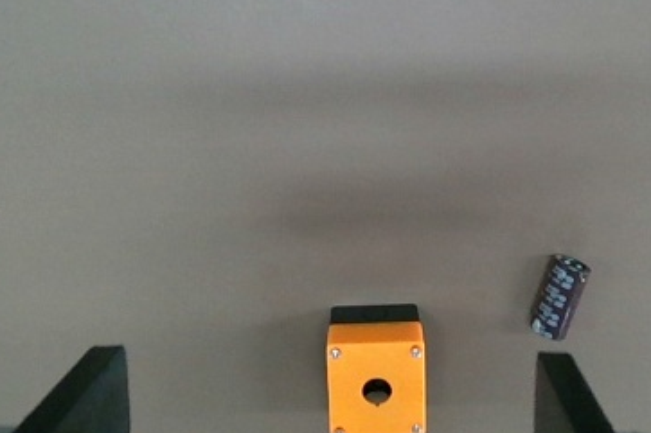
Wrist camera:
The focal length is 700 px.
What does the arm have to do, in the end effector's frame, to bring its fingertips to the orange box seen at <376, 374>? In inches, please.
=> 0.3 inches to the right, 6.7 inches down and 13.0 inches forward
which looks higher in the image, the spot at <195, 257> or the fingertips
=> The spot at <195, 257>
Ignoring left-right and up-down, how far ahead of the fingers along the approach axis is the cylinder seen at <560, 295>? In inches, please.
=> Around 14.4 inches
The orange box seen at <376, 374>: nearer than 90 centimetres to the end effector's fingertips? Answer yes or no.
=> Yes
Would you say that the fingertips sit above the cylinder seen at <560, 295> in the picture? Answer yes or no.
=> No
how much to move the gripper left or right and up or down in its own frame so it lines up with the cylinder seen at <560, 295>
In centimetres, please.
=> 15.2 centimetres to the right and 12.4 centimetres down
